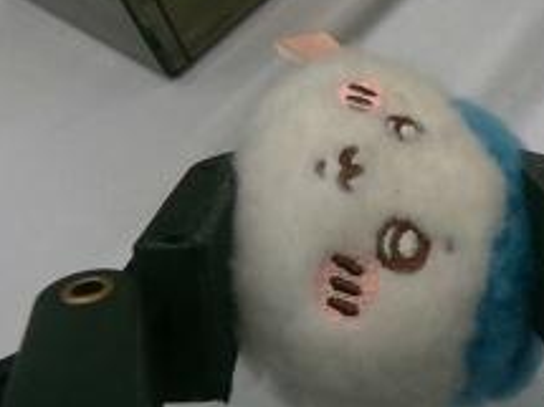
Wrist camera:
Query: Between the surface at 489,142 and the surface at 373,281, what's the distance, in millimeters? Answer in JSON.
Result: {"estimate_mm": 34}
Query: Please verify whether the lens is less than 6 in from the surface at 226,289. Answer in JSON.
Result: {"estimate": true}
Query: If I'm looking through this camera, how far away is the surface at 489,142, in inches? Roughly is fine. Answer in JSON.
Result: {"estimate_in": 4}
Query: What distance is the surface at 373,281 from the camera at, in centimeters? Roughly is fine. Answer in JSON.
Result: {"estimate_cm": 9}
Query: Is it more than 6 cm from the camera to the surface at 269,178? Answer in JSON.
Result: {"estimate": true}
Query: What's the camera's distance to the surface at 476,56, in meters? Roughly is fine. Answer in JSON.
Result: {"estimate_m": 0.18}
